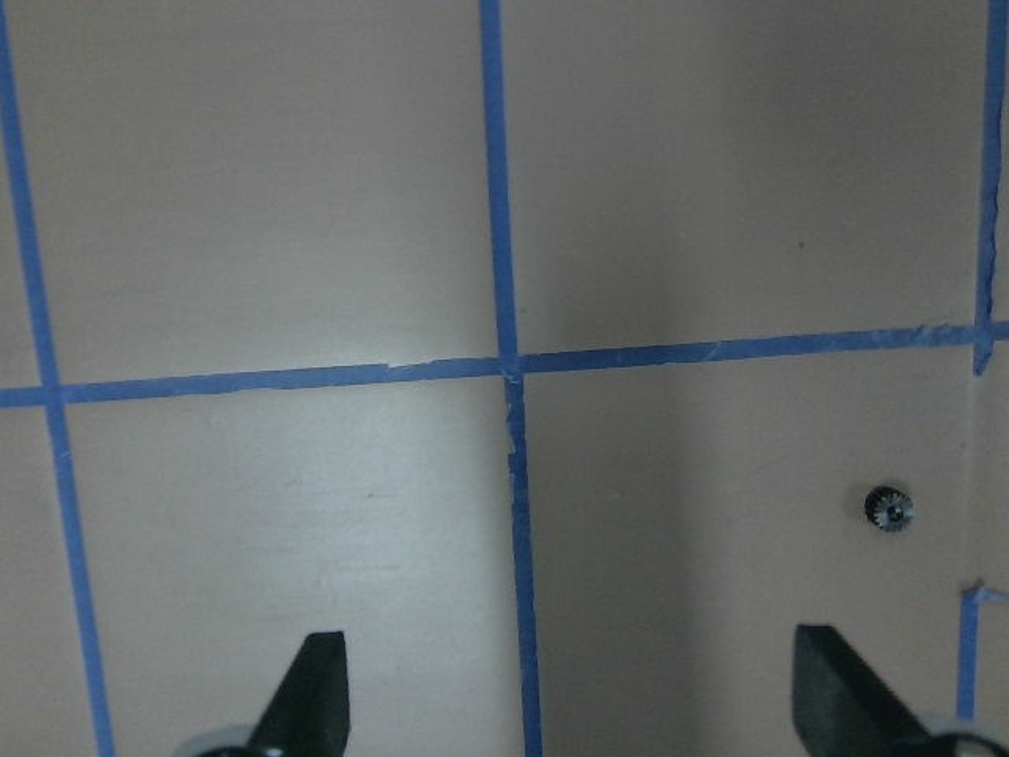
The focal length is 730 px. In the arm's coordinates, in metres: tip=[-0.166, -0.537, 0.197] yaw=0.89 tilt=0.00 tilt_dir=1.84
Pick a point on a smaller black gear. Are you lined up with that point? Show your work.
Smaller black gear: at (888, 505)
Going straight down, the gripper lands at: (535, 442)
Gap right in the picture: about 0.183 m
Gap up in the picture: about -0.035 m
Picture right, in the arm's axes = (cos(yaw), sin(yaw)) = (cos(0.89), sin(0.89)) = (0.629, 0.777)
Picture up, in the arm's axes = (-sin(yaw), cos(yaw)) = (-0.777, 0.629)
Move = gap right * picture right + gap up * picture up = 0.183 * (0.629, 0.777) + (-0.035) * (-0.777, 0.629) = (0.142, 0.120) m
New position = tip + move = (-0.166, -0.537) + (0.142, 0.120) = (-0.024, -0.417) m
Length of the move = sqrt(0.142^2 + 0.120^2) = 0.186 m
Lined up (within 0.02 m)? 0.186 >= 0.02, so no
